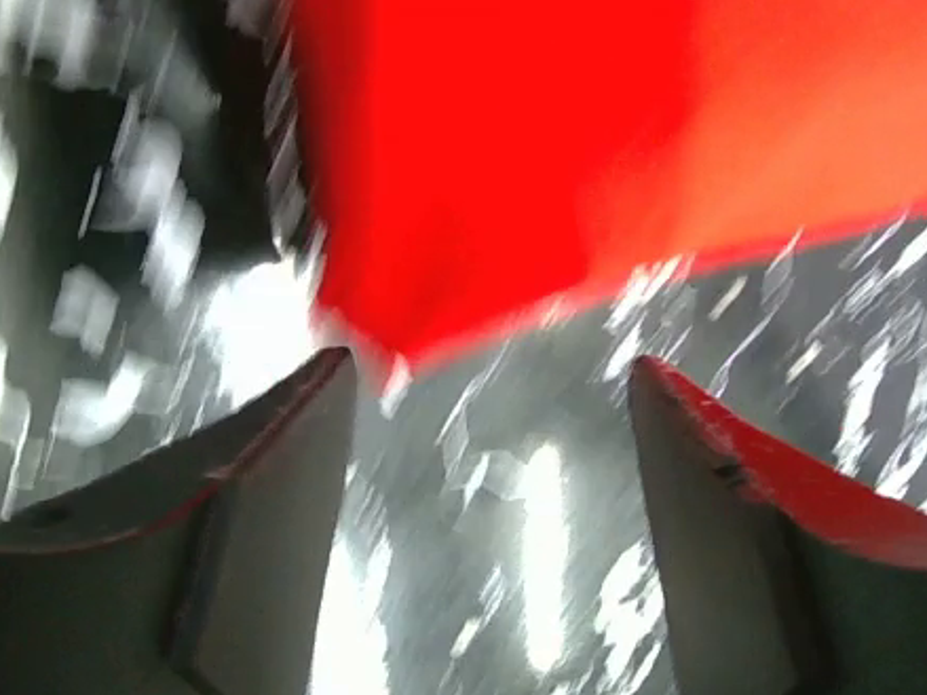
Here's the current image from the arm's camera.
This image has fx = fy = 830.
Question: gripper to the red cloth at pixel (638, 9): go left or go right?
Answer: Right

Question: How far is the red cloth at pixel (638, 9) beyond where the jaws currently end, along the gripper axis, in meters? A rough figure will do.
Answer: 0.07 m

